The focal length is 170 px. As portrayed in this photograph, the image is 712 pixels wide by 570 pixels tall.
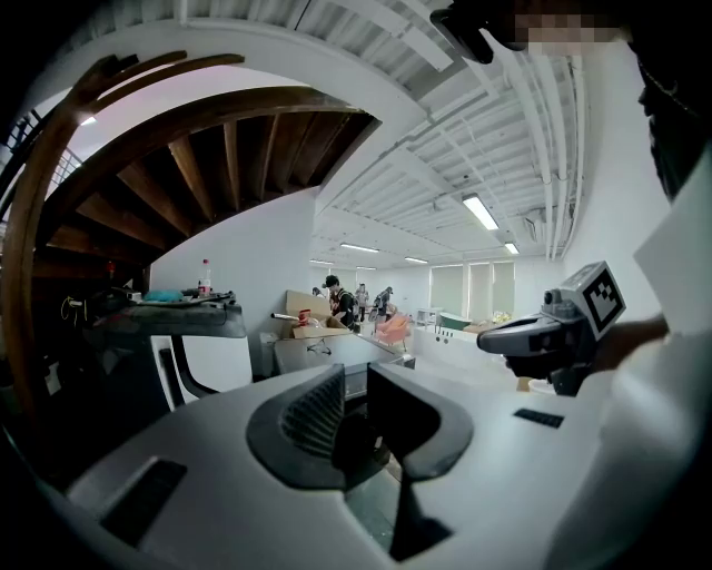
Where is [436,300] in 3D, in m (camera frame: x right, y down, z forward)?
(3.150, 0.620, 6.266)

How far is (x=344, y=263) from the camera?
623.0cm

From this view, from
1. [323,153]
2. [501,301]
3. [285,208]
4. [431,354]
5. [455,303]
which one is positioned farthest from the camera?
[455,303]

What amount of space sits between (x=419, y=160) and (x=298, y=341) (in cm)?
208.4

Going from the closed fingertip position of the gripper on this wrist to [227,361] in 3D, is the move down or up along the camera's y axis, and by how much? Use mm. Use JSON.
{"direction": "down", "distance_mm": 250}

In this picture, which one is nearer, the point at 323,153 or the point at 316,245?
the point at 323,153

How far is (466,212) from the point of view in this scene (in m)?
2.197

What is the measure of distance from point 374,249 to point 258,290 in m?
3.824

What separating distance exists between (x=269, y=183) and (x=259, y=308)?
4.533ft

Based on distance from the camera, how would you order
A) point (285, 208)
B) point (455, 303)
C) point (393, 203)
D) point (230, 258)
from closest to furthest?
1. point (230, 258)
2. point (285, 208)
3. point (393, 203)
4. point (455, 303)

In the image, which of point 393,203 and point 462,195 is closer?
point 462,195

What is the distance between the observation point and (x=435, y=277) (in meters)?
6.373

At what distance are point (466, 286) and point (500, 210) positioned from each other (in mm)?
3974

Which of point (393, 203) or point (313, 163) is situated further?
point (393, 203)

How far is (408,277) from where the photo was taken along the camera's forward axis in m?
6.860

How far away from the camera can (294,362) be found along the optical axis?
2.337ft

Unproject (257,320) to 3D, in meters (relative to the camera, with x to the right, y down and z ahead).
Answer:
(-1.122, 0.403, 1.714)

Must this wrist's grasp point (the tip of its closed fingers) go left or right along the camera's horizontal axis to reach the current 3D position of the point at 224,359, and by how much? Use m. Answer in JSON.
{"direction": "left", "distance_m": 0.524}

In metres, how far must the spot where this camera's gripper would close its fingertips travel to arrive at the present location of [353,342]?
1.026

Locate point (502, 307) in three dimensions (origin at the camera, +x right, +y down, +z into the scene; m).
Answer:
(4.925, 0.796, 4.630)

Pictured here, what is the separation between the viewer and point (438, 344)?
3.414m

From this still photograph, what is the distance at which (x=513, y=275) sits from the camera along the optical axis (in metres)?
4.409

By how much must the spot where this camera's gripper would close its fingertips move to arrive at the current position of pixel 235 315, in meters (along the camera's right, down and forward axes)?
(-0.551, 0.086, 0.539)

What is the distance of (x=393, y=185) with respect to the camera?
6.939 feet

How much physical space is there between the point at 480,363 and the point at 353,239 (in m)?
4.342

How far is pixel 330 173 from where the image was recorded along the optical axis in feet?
5.593

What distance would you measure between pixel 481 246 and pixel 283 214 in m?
5.238
